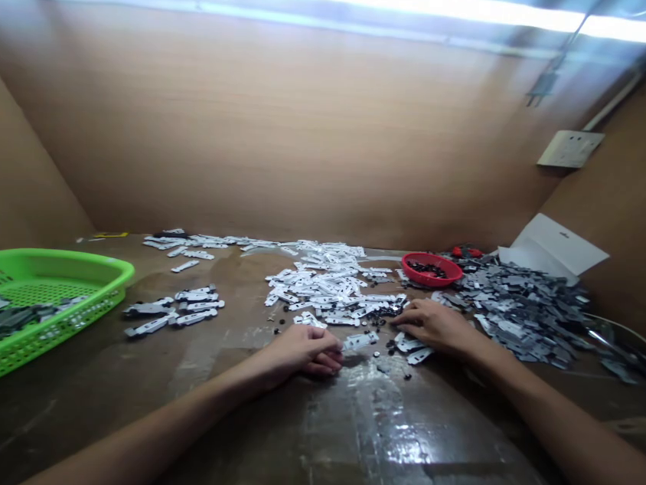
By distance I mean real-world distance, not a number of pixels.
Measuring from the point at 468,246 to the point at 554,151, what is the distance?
0.337 metres

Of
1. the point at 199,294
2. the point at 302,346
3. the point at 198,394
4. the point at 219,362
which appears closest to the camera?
the point at 198,394

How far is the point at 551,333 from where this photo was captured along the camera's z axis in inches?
15.79

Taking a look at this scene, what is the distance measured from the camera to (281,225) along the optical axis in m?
0.690

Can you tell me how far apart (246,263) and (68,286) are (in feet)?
1.045

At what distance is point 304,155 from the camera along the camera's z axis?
1.918 feet

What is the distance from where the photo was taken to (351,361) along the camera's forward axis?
349mm

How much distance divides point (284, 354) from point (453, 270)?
475 millimetres

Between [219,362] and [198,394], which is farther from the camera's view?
[219,362]

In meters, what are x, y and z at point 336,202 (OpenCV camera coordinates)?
(0.037, -0.139, 0.641)

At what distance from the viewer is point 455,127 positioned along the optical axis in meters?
0.520

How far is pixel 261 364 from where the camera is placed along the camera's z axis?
0.829ft

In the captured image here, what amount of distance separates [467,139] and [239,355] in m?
0.707

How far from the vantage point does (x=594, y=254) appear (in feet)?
1.567

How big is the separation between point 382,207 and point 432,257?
225 mm

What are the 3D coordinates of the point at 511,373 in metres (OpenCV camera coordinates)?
(0.223, 0.205, 0.261)

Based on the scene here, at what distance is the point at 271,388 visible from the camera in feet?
0.879

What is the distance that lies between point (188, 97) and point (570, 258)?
0.936 m

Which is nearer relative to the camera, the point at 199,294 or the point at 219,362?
the point at 219,362

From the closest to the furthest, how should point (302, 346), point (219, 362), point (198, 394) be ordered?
point (198, 394), point (302, 346), point (219, 362)

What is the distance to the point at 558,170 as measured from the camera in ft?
1.824

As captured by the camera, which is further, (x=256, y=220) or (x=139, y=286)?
(x=256, y=220)

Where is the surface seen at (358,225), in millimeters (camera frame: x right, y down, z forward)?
(101, -64, 677)
